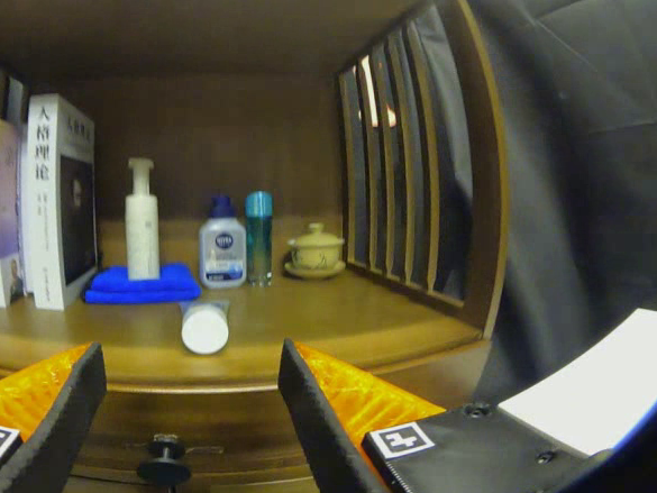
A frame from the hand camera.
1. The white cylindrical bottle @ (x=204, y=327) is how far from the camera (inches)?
Around 10.3 in.
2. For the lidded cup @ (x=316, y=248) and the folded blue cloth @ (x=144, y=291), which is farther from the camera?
The lidded cup lies farther out.
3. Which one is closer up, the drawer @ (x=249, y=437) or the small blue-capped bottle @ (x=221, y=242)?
Going with the drawer.
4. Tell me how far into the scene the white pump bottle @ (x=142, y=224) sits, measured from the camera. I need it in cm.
41.5 cm.
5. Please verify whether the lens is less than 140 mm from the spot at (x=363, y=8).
no
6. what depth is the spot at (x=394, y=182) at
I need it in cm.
Approximately 46.8 cm.
